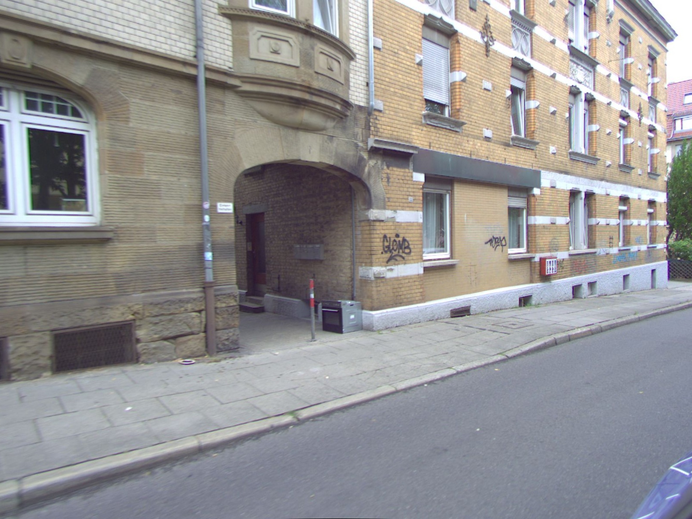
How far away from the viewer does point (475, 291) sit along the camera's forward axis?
10754mm

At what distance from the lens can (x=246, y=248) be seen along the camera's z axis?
12.3m

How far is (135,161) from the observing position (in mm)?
5442

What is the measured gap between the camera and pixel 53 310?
4832 millimetres

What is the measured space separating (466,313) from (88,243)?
8177mm

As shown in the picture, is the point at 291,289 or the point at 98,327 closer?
the point at 98,327

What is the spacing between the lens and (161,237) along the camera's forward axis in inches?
223

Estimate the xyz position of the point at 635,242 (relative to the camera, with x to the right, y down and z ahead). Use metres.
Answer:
(12.05, -0.68, 18.04)

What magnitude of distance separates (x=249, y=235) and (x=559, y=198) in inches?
378

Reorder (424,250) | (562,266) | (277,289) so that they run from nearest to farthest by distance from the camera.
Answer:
(424,250) < (277,289) < (562,266)

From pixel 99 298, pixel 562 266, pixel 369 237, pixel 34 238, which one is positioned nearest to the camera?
pixel 34 238

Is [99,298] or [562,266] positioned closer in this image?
[99,298]

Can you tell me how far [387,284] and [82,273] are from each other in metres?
5.33

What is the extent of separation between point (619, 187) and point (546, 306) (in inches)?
321

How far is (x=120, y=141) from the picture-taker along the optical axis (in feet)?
17.5

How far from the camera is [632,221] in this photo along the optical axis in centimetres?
1792

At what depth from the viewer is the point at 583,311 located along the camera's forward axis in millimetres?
11016

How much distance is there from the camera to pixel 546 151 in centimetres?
1285

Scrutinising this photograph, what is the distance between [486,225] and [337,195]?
4314 millimetres

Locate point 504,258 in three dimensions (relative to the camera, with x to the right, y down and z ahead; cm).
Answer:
(427, -3, 1167)

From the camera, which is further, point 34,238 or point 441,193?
point 441,193

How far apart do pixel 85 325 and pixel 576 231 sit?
48.9 ft

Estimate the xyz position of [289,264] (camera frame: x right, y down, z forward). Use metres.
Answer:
(-1.41, 0.12, 10.65)
